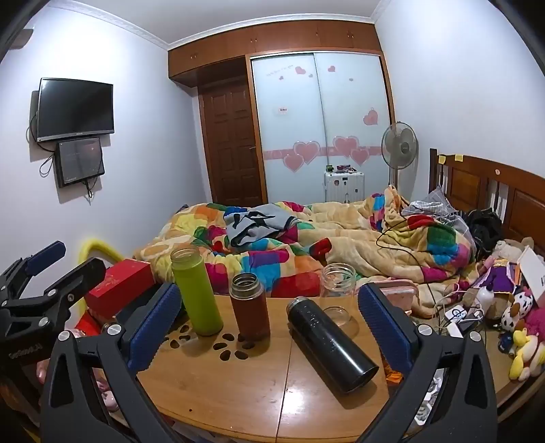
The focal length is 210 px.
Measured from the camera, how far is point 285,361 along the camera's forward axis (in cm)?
31.0

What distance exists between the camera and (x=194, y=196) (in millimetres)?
2792

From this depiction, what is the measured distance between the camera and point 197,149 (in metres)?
2.865

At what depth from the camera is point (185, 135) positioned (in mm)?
2503

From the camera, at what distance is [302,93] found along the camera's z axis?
6.325ft

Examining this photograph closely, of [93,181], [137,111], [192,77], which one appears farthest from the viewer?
[192,77]

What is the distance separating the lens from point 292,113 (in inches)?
79.99

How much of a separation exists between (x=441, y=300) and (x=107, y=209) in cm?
204.6

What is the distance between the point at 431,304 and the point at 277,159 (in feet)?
6.725

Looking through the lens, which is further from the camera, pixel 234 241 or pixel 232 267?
pixel 234 241

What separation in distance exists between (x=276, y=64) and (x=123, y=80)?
1.612 metres

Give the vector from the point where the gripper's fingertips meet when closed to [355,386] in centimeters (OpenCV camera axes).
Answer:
(12.4, 19.3, 8.8)

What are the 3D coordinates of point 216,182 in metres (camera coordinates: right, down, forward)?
(-0.769, -0.665, 3.058)

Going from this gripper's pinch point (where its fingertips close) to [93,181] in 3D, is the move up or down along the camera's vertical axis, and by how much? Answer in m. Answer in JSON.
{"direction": "up", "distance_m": 0.365}

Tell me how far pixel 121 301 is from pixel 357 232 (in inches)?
38.29

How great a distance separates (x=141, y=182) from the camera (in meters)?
1.710

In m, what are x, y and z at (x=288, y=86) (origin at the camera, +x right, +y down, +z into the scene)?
(0.224, -1.525, 1.916)

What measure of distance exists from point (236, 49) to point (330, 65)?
107.5cm

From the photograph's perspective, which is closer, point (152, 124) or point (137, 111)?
point (137, 111)

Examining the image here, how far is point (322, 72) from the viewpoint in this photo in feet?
5.864

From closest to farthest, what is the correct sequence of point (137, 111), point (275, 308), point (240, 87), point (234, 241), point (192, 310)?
point (192, 310)
point (275, 308)
point (234, 241)
point (137, 111)
point (240, 87)

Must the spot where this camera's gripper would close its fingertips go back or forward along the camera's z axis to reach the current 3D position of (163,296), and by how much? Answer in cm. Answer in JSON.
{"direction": "back", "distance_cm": 3.2}

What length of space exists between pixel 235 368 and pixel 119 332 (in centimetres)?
31.2

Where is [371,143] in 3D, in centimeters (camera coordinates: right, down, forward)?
(113.7, -90.7, 199.1)

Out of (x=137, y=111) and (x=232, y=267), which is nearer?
(x=232, y=267)

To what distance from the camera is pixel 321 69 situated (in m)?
1.772

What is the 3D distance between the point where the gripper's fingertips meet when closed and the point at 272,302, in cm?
37.4
